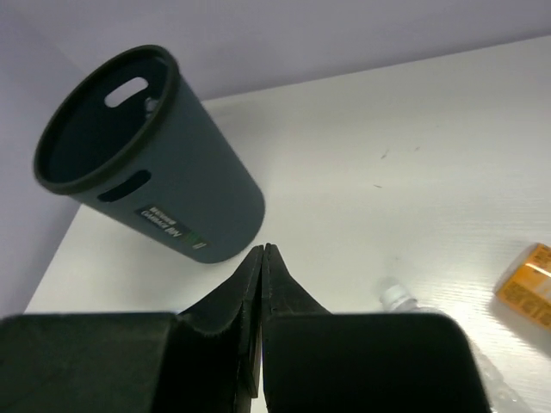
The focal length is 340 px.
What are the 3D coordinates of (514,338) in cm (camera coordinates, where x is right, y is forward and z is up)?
(22.7, 32.1, -12.4)

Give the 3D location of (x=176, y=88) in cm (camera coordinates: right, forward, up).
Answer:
(-9.7, 32.9, 11.8)

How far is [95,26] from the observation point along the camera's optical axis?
65.8cm

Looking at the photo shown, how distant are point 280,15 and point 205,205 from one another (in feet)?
1.179

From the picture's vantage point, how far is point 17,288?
2.196 feet

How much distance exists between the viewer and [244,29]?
59.4 cm

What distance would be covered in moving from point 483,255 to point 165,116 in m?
0.362

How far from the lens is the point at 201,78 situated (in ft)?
2.366

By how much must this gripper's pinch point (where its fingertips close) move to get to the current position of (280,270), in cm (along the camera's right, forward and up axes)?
(0.6, -3.8, -0.1)

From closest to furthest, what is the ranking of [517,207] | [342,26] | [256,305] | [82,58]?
[256,305], [517,207], [342,26], [82,58]

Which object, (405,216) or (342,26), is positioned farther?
(342,26)

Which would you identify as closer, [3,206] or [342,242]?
[342,242]

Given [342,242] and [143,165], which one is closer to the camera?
[143,165]

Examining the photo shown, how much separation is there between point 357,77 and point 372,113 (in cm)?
9.4

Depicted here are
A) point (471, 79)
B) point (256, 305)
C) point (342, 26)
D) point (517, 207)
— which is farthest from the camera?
point (342, 26)

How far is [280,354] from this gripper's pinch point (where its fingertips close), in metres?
0.118

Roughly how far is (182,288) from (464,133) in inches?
18.00

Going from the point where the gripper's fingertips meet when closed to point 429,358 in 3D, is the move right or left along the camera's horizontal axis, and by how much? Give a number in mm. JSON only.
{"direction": "right", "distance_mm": 19}

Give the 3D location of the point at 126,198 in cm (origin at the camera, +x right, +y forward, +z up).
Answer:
(-15.3, 34.6, 1.1)

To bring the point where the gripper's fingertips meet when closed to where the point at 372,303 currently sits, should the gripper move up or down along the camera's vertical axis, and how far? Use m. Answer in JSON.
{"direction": "down", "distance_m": 0.090}

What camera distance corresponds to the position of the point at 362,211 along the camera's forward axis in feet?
1.501

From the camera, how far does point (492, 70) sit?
48.7 cm

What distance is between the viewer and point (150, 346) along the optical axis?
3.2 cm

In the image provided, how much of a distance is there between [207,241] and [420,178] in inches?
11.57

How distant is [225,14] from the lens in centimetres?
57.5

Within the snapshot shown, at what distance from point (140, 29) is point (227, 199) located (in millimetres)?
438

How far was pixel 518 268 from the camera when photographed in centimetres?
29.7
